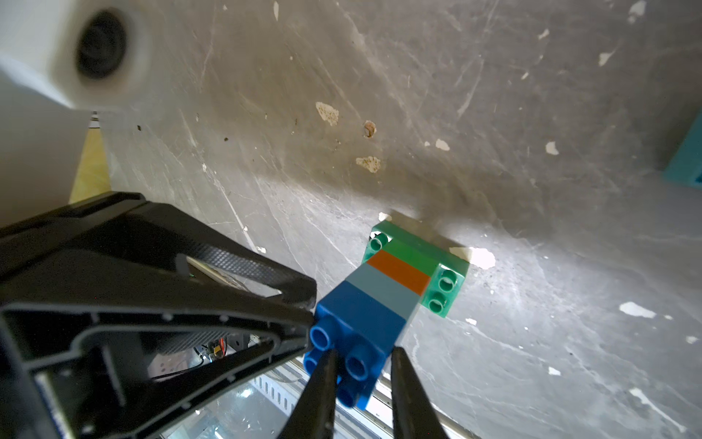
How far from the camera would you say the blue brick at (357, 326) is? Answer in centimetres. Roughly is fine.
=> The depth is 9 centimeters.
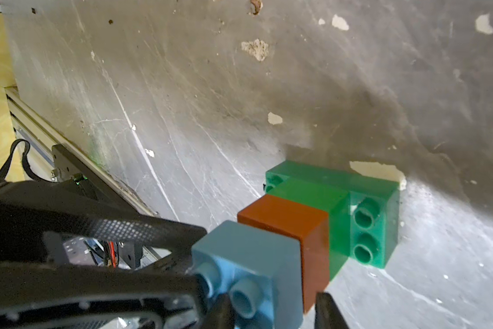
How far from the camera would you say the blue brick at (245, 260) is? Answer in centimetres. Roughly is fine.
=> The depth is 10 centimeters.
